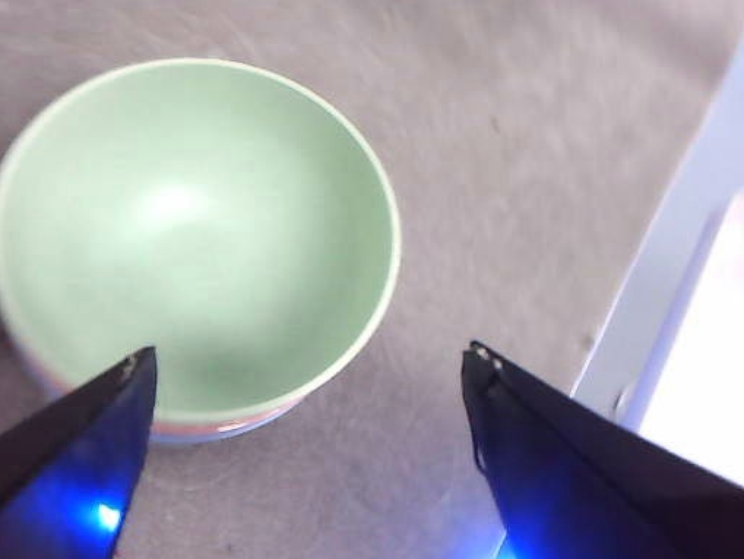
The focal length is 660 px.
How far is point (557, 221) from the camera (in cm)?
43.3
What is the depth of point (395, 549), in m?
0.32
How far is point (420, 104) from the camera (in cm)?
45.7
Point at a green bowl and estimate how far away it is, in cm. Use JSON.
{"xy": [192, 231], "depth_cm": 34.4}
